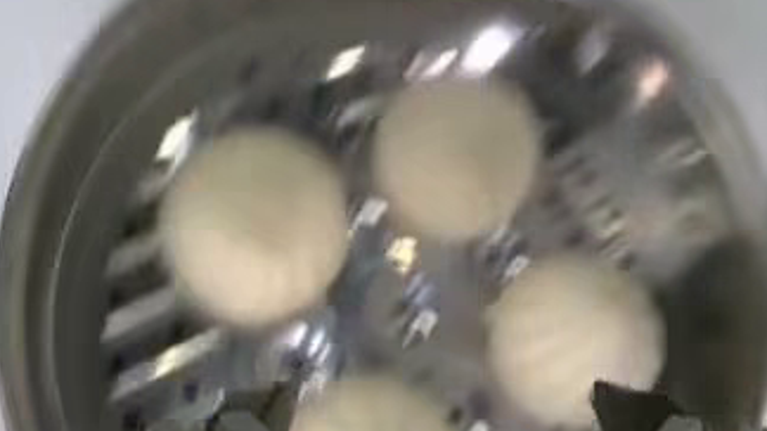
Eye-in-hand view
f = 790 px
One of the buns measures 71 millimetres across.
